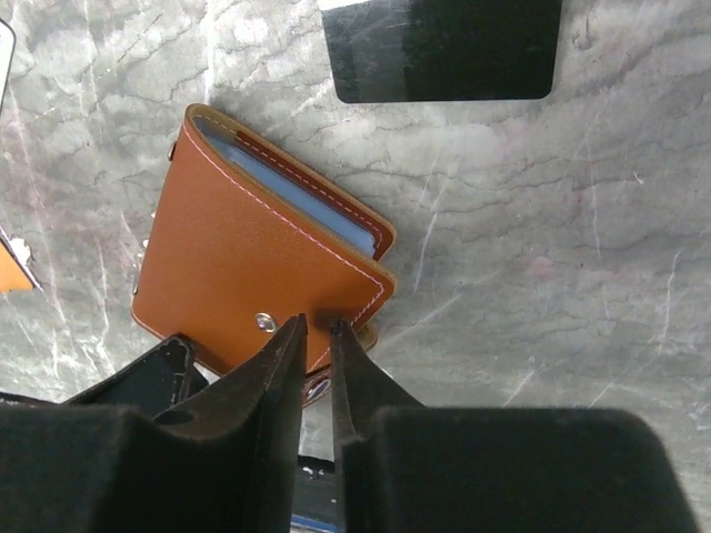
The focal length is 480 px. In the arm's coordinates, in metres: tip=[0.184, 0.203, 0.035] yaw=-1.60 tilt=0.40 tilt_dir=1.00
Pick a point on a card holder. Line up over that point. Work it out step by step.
Card holder: pixel (249, 263)
Spot straight below the gripper: (345, 272)
Gap right in the image ≈ -0.024 m
Gap up in the image ≈ 0.012 m
Image right, in the arm's axes = (cos(yaw), sin(yaw)) = (cos(-1.60), sin(-1.60)) = (-0.029, -1.000)
Image up, in the arm's axes = (-sin(yaw), cos(yaw)) = (1.000, -0.029)
Move = gap right * image right + gap up * image up = -0.024 * (-0.029, -1.000) + 0.012 * (1.000, -0.029) = (0.013, 0.024) m
Goal = tip + move = (0.184, 0.203) + (0.013, 0.024) = (0.197, 0.227) m
Distance to move = sqrt(0.013^2 + 0.024^2) = 0.027 m
Lined up before the move (within 0.02 m)? 0.027 >= 0.02, so no
